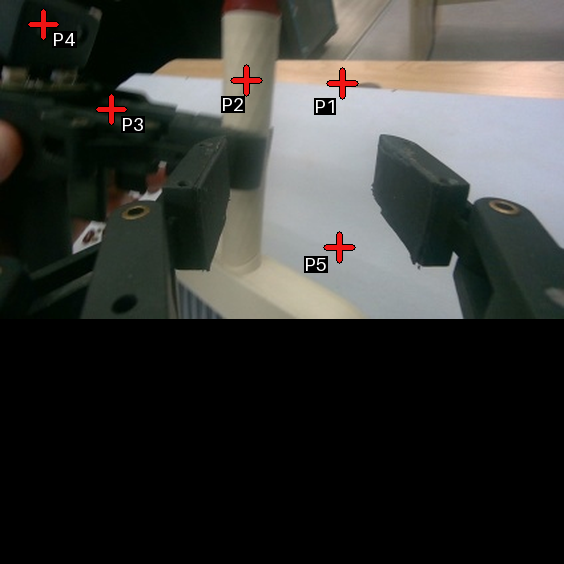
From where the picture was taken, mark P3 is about 0.147m away.
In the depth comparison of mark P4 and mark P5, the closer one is mark P4.
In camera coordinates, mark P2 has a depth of 0.115m.
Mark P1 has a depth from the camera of 0.431m.
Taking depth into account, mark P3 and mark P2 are 0.080m apart.
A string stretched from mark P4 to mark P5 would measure 0.227m.
